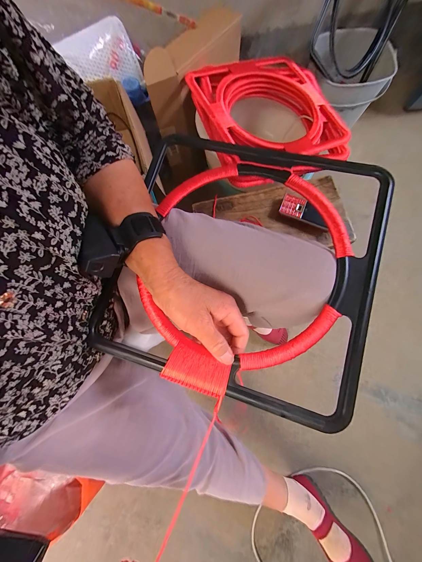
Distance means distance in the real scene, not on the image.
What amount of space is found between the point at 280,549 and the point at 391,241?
3.542ft

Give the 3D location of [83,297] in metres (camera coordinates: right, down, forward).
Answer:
(-0.143, 0.018, 0.240)

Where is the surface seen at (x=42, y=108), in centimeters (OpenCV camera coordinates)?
(-15.5, -15.9, 19.7)

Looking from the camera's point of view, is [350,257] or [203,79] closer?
[350,257]

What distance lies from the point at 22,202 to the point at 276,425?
847 millimetres

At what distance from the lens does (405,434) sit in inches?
27.06

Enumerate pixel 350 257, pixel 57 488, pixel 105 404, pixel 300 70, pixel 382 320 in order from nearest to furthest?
pixel 350 257 → pixel 105 404 → pixel 57 488 → pixel 300 70 → pixel 382 320

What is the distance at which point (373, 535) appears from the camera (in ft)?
2.083

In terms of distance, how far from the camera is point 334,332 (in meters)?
0.737

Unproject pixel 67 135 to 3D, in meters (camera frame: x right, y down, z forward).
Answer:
(-0.153, -0.155, 0.228)

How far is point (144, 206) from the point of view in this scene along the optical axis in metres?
0.254

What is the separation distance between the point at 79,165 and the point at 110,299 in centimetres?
16.6

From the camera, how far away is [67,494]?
1.786 ft

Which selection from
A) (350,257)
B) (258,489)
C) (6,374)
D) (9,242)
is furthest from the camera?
(258,489)

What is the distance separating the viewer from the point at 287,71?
64.1 cm

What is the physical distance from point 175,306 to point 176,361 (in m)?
0.079

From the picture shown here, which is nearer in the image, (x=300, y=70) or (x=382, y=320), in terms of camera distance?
(x=300, y=70)

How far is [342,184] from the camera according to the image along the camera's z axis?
2.626 ft

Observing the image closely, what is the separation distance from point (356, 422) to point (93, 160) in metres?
0.974

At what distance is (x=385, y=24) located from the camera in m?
0.677

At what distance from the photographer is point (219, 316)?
0.804 ft

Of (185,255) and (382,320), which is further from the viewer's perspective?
(382,320)

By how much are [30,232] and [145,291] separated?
0.138m
